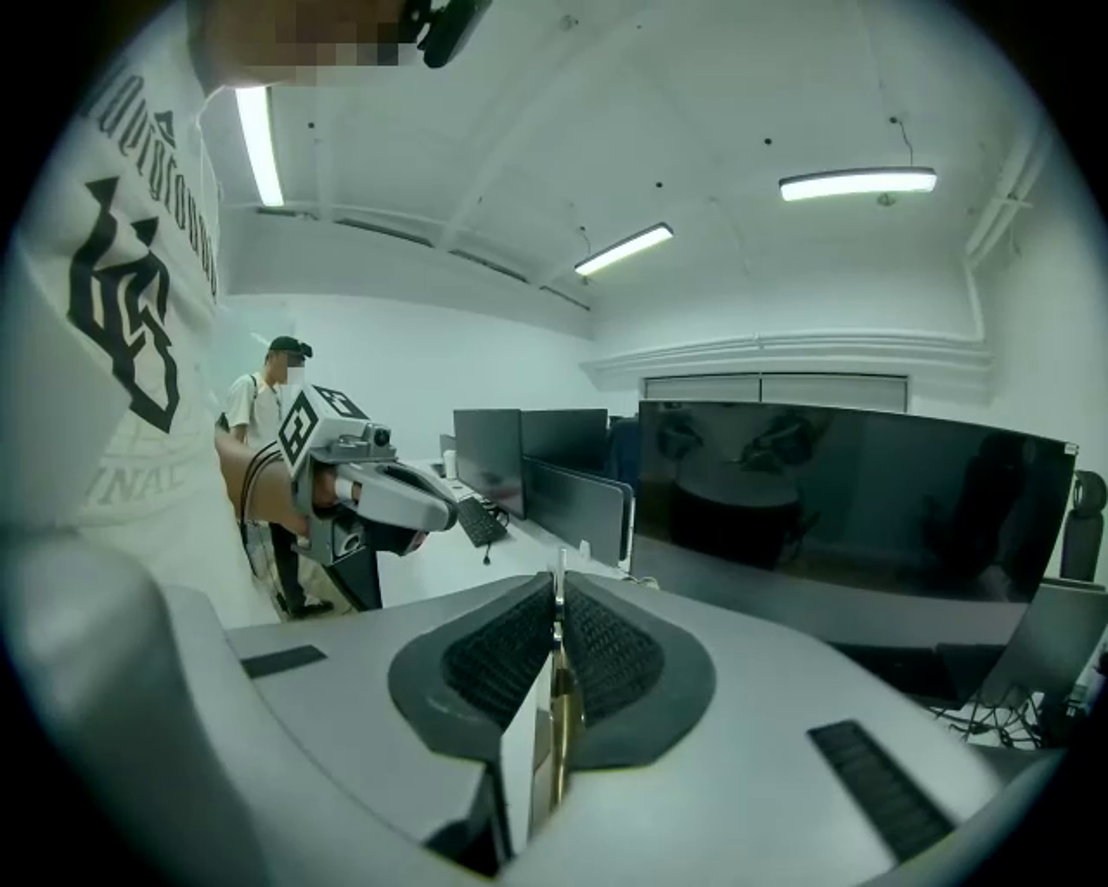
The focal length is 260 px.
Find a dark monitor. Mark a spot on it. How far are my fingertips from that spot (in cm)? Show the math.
Where the fingertips would meet: pixel (542, 566), depth ≈ 10.7 cm
Dark monitor: pixel (487, 435), depth ≈ 98.8 cm
Forward = object depth − fingertip depth = 98.8 − 10.7 = 88.1 cm
Right of the fingertips ≈ -26.7 cm
Down from the fingertips ≈ -8.3 cm
Straight-line distance = √(forward² + right² + down²) = √(88.1² + (-26.7)² + (-8.3)²) = 92.4 cm
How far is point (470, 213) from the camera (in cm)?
239.7
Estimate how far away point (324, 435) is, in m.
0.184
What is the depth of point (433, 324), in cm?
289.1
